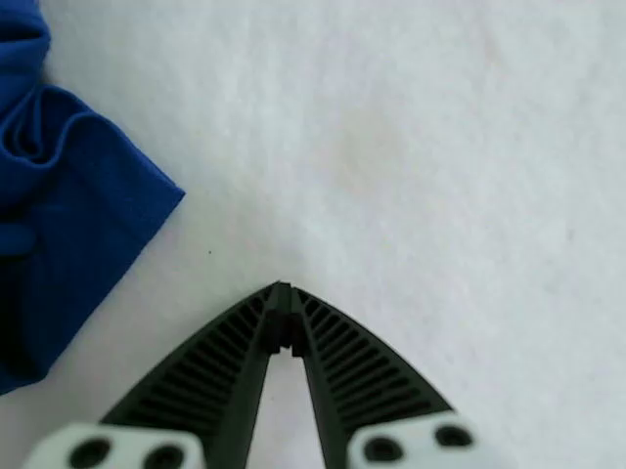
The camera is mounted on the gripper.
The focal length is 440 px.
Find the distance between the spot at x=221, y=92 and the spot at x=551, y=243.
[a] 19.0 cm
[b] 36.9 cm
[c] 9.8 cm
c
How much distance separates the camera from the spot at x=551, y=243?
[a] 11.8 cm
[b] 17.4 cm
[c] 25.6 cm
a
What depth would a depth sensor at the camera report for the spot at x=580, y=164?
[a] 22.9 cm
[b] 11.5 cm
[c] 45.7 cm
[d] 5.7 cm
b
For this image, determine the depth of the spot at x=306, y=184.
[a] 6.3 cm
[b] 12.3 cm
b
